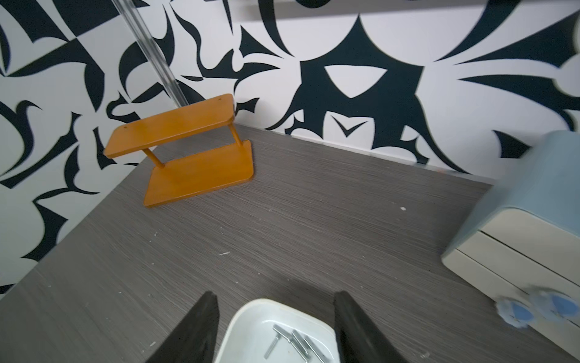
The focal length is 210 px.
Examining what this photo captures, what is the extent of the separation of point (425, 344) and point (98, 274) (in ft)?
1.973

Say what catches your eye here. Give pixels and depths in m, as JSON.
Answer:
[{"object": "screws", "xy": [295, 342], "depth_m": 0.301}]

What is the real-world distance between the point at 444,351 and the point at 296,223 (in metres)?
0.269

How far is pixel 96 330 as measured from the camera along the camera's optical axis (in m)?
0.349

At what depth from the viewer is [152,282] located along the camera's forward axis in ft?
1.265

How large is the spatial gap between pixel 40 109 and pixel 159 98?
28.2 cm

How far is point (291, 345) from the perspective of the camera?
0.988ft

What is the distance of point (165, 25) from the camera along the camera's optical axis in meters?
0.532

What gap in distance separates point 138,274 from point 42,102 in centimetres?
42.3

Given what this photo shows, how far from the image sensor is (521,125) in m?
0.351

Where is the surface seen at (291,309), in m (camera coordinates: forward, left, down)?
(0.275, -0.002, 0.160)

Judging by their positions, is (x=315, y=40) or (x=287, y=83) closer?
(x=315, y=40)

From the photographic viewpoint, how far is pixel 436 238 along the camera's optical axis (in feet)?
1.193

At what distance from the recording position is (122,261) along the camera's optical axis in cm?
42.1

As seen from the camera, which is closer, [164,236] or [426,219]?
[426,219]

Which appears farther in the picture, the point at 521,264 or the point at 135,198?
the point at 135,198

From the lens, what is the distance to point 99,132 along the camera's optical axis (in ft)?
1.772

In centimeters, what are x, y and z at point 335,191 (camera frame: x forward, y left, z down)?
(44.7, -9.6, 2.0)
